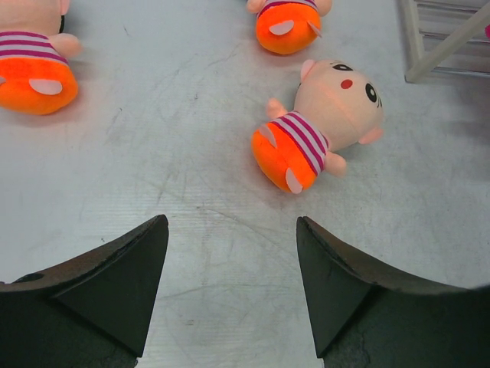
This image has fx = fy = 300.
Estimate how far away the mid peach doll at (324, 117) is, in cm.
33.0
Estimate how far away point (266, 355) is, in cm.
34.0
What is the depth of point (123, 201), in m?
0.353
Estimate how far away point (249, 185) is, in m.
0.381
